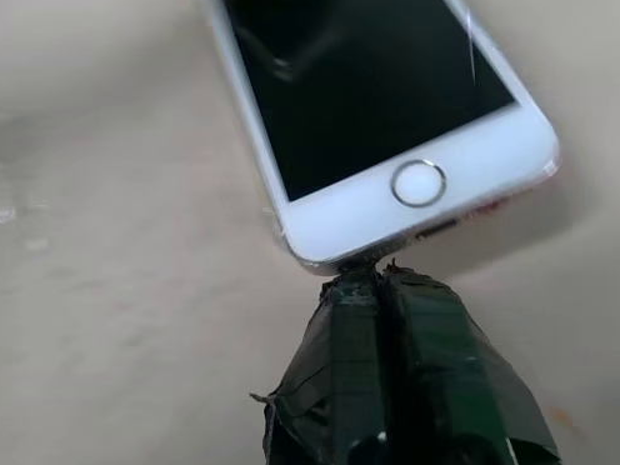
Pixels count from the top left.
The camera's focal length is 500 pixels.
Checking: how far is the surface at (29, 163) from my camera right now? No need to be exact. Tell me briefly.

Depth: 0.14 m.

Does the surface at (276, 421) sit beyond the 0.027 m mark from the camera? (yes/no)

Yes.

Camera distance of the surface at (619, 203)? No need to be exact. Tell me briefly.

It's 0.10 m away.

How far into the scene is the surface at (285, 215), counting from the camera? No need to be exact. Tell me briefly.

It's about 0.11 m away.

